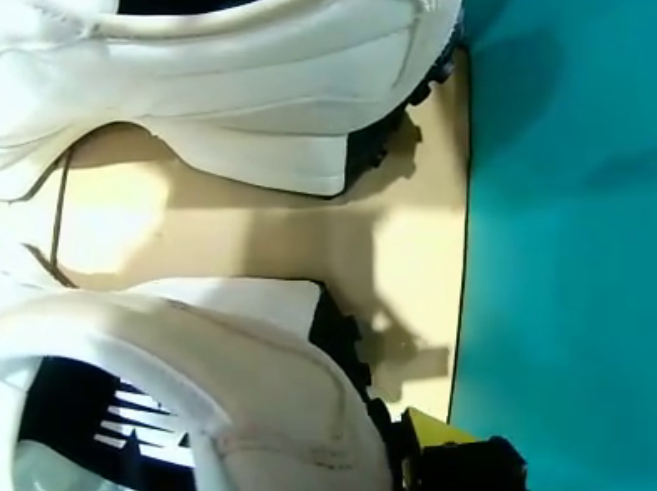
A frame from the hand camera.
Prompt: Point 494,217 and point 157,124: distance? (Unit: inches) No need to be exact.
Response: 5 inches

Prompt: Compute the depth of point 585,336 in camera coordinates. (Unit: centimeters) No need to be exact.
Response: 8 centimeters

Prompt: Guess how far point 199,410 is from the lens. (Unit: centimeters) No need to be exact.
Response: 6 centimeters

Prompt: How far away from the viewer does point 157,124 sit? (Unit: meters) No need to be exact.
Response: 0.11 meters

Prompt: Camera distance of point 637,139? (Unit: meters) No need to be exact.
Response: 0.07 meters

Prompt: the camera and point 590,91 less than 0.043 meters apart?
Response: no

